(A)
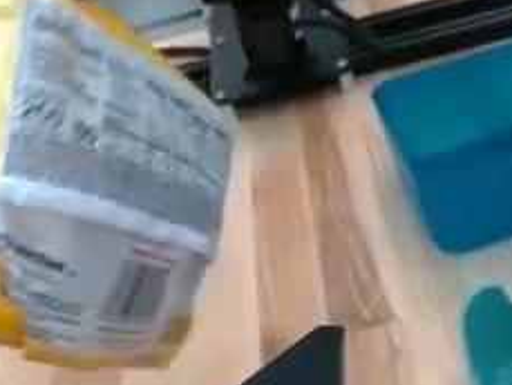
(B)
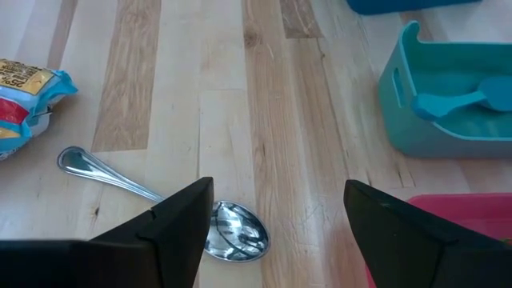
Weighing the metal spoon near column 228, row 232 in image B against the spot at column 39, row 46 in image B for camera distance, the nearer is the metal spoon near column 228, row 232 in image B.
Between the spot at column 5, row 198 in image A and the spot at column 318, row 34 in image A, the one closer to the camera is the spot at column 5, row 198 in image A.
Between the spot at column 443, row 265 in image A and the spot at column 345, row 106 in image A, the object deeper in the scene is the spot at column 345, row 106 in image A.
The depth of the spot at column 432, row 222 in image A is 43.1 cm.
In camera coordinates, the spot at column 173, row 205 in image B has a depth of 7.8 cm.
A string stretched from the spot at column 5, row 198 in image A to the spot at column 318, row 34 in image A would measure 49.6 cm.
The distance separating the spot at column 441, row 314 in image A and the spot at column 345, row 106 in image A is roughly 25.1 cm.
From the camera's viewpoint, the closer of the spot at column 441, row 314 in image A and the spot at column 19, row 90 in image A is the spot at column 19, row 90 in image A.
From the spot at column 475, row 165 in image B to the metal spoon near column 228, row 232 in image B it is 21.3 cm.
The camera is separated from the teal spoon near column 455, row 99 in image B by 18.4 cm.
